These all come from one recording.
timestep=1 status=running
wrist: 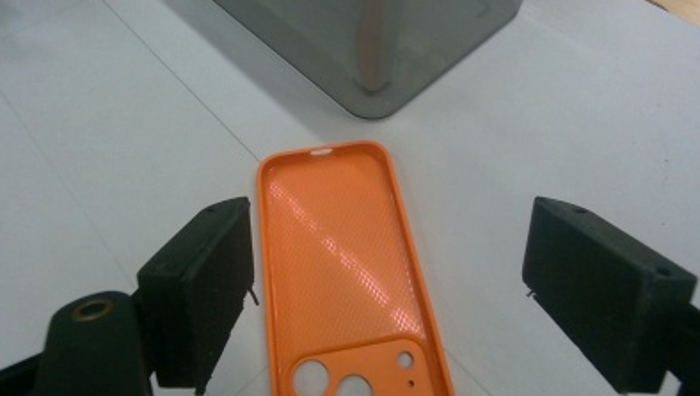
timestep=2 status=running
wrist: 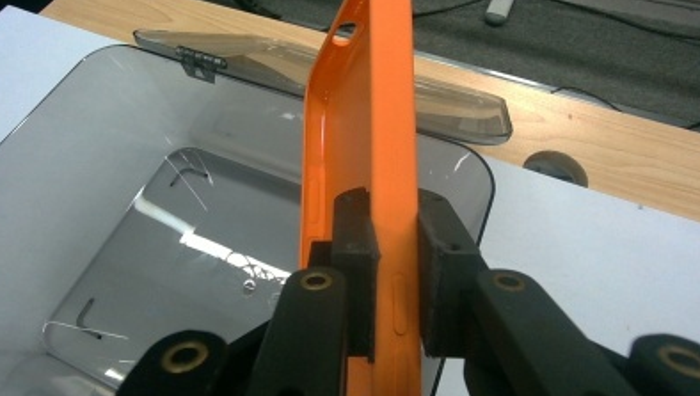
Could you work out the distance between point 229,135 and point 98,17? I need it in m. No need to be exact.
0.25 m
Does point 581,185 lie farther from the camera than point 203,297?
Yes
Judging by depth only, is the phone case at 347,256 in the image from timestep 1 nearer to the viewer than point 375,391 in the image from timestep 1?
No
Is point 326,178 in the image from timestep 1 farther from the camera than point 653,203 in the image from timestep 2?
No
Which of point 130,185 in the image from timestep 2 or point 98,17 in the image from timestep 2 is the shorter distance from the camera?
Point 130,185 in the image from timestep 2
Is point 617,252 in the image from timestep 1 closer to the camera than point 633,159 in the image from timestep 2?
Yes
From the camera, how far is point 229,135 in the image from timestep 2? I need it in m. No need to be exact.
0.31 m
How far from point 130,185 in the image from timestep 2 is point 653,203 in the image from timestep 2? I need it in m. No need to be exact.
0.39 m
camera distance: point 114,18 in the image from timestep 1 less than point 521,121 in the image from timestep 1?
No
